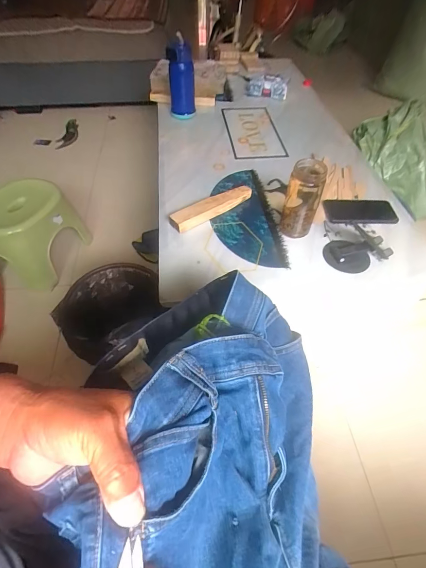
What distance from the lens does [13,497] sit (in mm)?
313

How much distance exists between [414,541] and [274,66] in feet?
5.482

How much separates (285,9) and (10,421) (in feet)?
6.181

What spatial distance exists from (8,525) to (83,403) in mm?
184

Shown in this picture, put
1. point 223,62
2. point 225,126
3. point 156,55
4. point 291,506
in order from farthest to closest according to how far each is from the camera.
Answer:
1. point 156,55
2. point 223,62
3. point 225,126
4. point 291,506

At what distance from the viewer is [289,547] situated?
29.2 cm

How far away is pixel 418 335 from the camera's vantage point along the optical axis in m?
0.880

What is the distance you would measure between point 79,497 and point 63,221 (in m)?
1.022

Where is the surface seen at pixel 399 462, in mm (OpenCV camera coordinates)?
(452, 433, 774)

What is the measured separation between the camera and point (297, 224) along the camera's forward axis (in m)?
0.687

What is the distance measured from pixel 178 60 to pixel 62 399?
1060mm

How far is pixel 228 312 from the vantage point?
1.240ft

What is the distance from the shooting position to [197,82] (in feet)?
3.761

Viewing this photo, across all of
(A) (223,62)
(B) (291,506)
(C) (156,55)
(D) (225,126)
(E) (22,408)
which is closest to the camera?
(E) (22,408)

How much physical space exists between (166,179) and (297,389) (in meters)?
0.677

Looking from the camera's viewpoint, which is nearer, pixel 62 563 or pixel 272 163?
pixel 62 563

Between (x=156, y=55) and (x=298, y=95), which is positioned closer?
(x=298, y=95)

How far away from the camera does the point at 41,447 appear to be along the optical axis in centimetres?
22.6

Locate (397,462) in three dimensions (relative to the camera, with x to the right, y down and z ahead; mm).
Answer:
(447, 432, 775)

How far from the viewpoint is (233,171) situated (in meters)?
0.902

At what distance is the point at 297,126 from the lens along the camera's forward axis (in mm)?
1079

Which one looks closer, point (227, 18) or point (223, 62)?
point (223, 62)

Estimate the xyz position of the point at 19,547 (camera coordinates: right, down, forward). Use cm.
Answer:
(-18.4, 25.0, 30.4)
